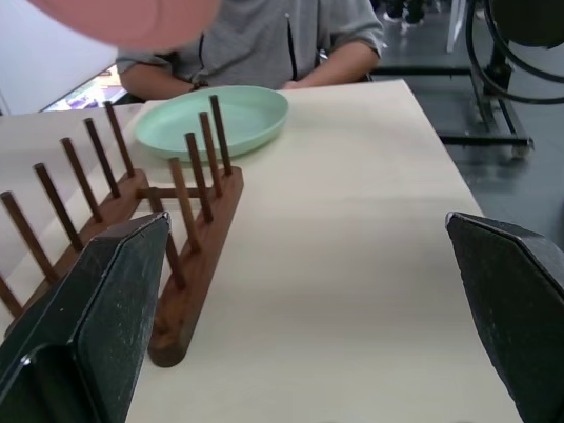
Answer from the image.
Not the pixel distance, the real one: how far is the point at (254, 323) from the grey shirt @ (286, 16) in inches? about 31.8 inches
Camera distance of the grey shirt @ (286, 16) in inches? about 35.4 inches
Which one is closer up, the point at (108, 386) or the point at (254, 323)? the point at (108, 386)
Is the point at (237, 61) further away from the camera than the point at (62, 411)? yes
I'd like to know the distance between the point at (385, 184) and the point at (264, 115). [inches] about 8.9 inches
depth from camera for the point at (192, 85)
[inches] about 37.7 inches
